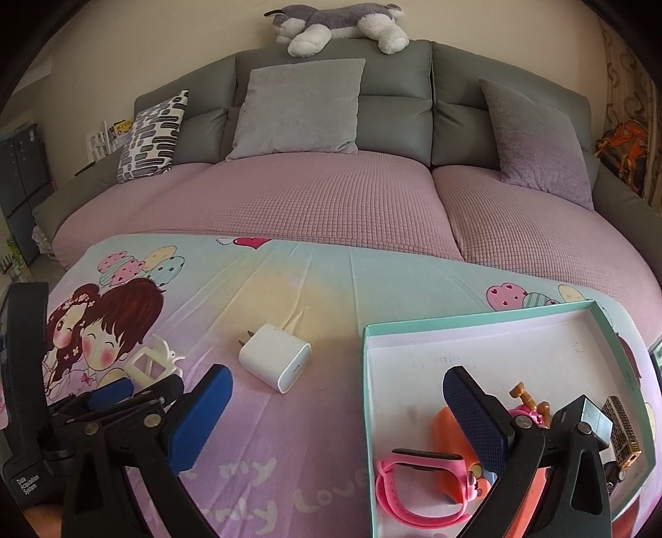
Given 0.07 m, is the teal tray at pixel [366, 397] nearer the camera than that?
no
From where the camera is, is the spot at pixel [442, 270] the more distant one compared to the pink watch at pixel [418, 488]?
yes
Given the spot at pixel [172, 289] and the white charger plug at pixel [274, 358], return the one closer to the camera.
the white charger plug at pixel [274, 358]
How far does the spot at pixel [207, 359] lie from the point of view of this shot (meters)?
approx. 0.200 m
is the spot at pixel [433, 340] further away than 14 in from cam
no
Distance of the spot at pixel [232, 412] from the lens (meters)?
approx. 0.168 m
